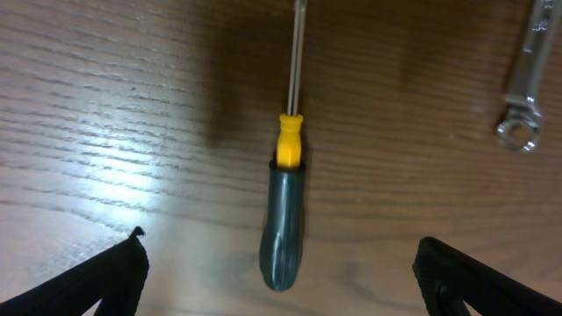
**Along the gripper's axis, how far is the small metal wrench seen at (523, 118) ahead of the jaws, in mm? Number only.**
78

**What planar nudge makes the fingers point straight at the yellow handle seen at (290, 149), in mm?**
5 to the right and 20 up

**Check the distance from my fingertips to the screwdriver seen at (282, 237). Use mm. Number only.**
49

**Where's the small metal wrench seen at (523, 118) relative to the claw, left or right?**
right

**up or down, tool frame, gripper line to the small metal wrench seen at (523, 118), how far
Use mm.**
26 up

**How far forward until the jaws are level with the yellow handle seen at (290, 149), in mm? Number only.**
47

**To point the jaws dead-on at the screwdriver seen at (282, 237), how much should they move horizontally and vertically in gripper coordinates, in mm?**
2 to the right and 25 down

